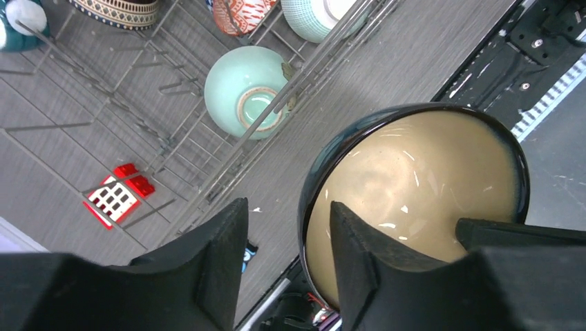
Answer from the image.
1. Which of the surface at (173, 210) or the surface at (376, 152) is the shorter distance from the camera?
Pretty sure it's the surface at (376, 152).
2. Estimate the camera's range to the surface at (307, 307). Answer in cm.
About 47.3 cm.
3. Which of the surface at (229, 287) or the surface at (90, 96) is the shorter distance from the camera?
the surface at (229, 287)
4. Where along the depth axis is the surface at (358, 70), counting from the camera? Answer in cm.
The surface at (358, 70) sits about 42.8 cm away.
